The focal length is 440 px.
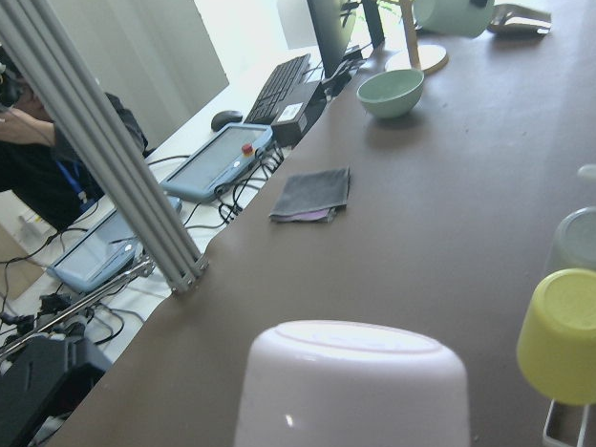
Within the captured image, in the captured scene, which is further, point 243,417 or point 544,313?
point 544,313

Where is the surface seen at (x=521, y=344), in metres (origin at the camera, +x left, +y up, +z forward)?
(-0.175, -0.094, 0.344)

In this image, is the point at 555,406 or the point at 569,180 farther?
the point at 569,180

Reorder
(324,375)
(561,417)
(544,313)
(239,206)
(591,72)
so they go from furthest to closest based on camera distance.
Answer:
(239,206) → (591,72) → (561,417) → (544,313) → (324,375)

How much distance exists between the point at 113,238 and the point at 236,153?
373 millimetres

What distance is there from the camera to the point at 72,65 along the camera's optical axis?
0.516 metres

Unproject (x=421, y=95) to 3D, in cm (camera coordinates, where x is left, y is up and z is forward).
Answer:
(-26.0, 26.9, 93.6)

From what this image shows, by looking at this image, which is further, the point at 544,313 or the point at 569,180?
the point at 569,180

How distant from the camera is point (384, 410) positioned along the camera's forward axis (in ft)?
0.403

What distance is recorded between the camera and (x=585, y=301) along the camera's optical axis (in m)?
0.294

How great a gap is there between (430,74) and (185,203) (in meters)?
0.650

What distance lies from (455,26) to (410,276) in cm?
31.7

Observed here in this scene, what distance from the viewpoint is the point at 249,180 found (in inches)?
42.59

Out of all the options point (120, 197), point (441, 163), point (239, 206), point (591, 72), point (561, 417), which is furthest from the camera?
point (239, 206)

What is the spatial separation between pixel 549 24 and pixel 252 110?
0.827 metres

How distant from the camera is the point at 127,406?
56.5cm

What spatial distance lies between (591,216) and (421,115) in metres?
0.573

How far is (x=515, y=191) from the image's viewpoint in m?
0.629

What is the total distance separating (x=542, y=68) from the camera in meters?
0.856

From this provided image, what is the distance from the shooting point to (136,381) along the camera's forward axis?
1.945ft

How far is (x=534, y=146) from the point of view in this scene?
691 millimetres

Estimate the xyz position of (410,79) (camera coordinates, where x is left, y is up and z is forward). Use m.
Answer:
(-0.231, 0.296, 0.916)

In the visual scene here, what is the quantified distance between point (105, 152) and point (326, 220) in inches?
13.36
